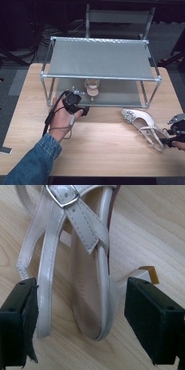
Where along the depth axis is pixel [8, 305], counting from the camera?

around 71 mm

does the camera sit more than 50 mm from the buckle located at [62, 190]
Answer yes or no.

yes

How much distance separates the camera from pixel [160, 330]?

around 76 mm

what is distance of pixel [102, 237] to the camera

around 112 mm

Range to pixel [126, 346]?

around 167 mm

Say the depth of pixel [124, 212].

around 181 mm

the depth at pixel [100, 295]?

around 119 mm

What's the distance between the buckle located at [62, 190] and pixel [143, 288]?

around 61 mm

